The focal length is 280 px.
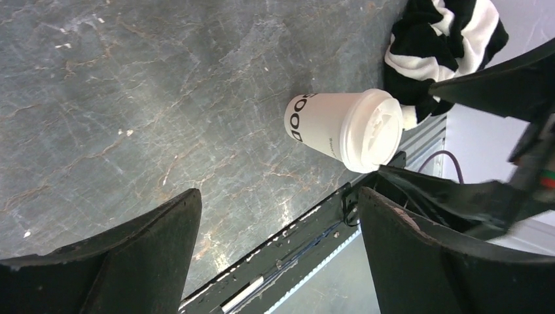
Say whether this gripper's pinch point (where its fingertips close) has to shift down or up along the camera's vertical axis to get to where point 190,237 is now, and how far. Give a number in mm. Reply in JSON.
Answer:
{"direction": "down", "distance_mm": 18}

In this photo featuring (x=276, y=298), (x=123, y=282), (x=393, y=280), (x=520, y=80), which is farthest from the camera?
(x=276, y=298)

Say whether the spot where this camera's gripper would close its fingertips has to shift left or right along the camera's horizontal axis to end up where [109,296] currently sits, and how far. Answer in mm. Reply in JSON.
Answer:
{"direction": "left", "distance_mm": 41}

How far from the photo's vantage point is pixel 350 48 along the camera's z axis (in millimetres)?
412

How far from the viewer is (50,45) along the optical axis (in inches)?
8.05

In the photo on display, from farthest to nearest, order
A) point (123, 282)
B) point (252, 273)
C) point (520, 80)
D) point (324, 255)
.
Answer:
point (324, 255) > point (252, 273) > point (520, 80) > point (123, 282)

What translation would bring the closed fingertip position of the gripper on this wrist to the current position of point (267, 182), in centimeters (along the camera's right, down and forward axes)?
(-1.8, 1.3, 22.5)

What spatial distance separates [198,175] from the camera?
0.307 metres

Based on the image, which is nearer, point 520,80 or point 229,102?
point 520,80

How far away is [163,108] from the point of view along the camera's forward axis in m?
0.266

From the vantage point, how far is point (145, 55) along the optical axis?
246 mm

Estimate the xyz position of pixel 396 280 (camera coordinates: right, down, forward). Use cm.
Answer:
(4.0, 4.3, 9.9)

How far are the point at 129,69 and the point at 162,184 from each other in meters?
0.112

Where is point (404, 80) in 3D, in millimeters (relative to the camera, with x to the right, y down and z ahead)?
(196, -124, 451)

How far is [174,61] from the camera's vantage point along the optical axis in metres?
0.262

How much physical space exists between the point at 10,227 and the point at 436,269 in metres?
0.289

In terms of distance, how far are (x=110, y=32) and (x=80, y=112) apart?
6.9 cm

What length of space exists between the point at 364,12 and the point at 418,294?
42.5cm

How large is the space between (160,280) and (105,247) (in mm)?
30

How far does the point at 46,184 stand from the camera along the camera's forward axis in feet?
0.734

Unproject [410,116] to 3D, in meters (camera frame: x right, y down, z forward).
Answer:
(0.203, -0.065, 0.447)

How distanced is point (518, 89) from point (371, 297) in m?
0.609

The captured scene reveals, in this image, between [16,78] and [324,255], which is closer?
[16,78]

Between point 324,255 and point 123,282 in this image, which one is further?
point 324,255

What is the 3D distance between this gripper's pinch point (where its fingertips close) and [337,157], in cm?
16.5

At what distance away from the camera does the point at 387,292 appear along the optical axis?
0.353 feet

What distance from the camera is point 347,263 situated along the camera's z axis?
1.834 feet
